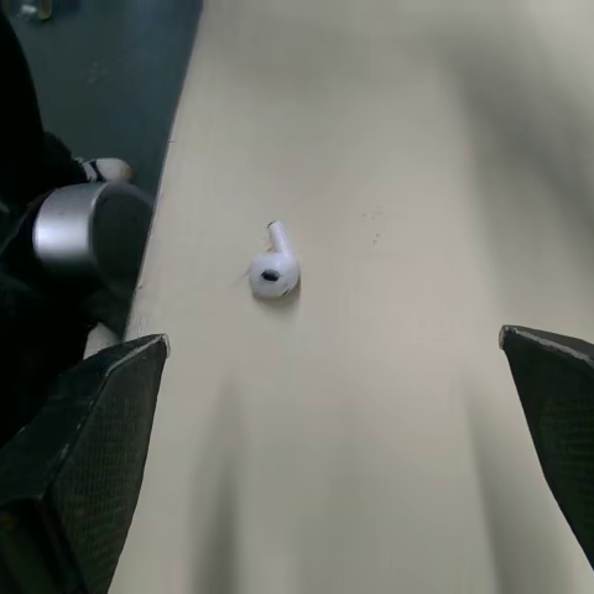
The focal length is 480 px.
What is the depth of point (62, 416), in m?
0.065
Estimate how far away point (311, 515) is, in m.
0.131
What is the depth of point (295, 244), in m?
0.169
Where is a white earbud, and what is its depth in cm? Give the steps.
Pixel: (275, 271)
Edges: (254, 259), (296, 259)
Size in pixels = 296 - 254 = 42 px
Actual size ≈ 1.3 cm
Distance from the camera = focal length × actual size / size in pixels = 480 × 1.3 / 42 = 14.9 cm
